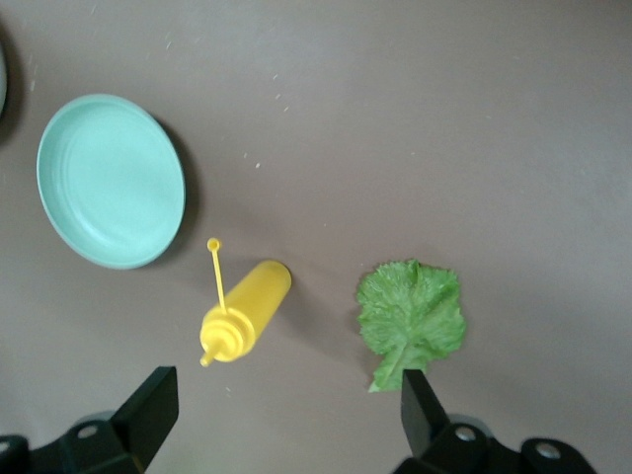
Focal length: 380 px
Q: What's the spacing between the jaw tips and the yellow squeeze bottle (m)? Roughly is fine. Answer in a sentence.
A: From the fingertips, the distance to the yellow squeeze bottle comes to 0.16 metres.
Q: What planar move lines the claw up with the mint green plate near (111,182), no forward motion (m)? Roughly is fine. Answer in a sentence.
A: Lining the jaws up with the mint green plate requires a translation of 0.24 metres to the left and 0.09 metres up.
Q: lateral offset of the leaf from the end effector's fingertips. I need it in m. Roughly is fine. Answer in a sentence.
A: Seen from the wrist camera, the leaf is offset from the fingertips by 0.11 metres to the right.
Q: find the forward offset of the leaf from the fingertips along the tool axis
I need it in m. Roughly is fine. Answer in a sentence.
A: Depth-wise, along the approach, the leaf lies in front of the fingers by 0.24 metres.
